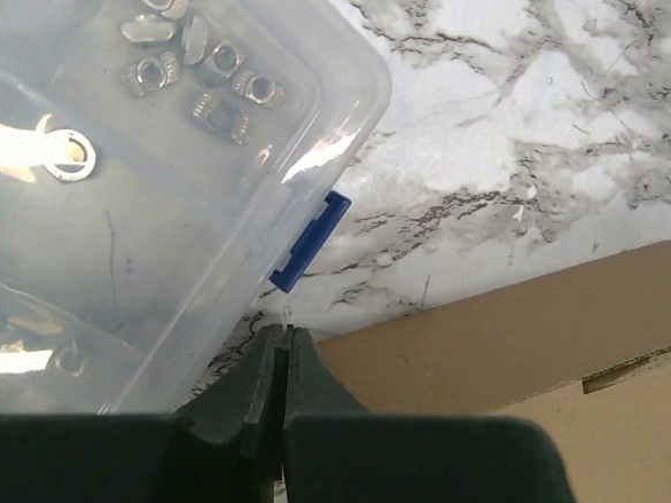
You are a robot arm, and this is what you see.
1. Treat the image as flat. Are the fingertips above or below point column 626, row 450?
The fingertips appear above point column 626, row 450 in the image.
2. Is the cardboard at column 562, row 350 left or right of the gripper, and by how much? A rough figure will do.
Maybe 9 cm to the right.
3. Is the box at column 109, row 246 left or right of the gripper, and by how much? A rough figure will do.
Maybe 5 cm to the left.
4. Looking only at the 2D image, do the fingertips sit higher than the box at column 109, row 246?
No.
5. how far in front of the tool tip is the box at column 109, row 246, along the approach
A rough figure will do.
Looks like 1 cm.
